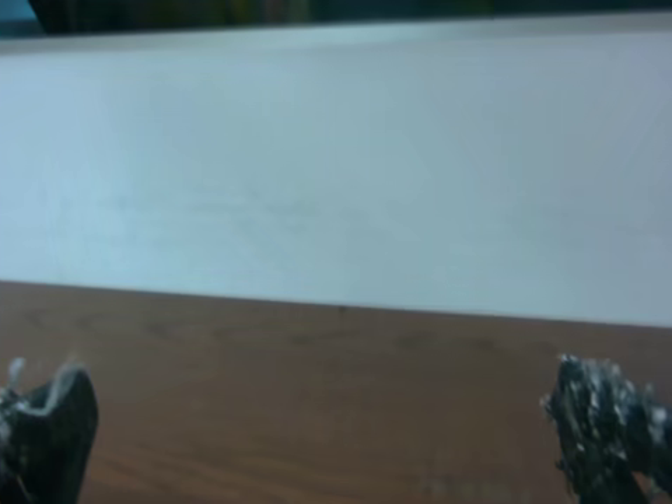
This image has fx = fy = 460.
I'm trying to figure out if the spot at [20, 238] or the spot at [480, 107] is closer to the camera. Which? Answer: The spot at [480, 107], by the look of it.
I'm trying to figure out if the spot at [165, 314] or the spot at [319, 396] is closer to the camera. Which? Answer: The spot at [319, 396], by the look of it.
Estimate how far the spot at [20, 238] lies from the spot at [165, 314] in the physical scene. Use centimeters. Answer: 29.3 centimetres
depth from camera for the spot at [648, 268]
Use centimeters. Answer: Approximately 57.9 centimetres.
